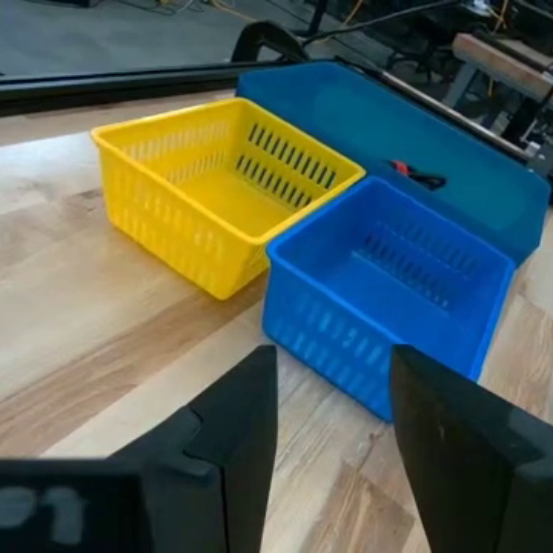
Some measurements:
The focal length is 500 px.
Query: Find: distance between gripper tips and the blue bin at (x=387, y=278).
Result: About 0.255 m.
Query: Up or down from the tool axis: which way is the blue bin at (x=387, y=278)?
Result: Down.
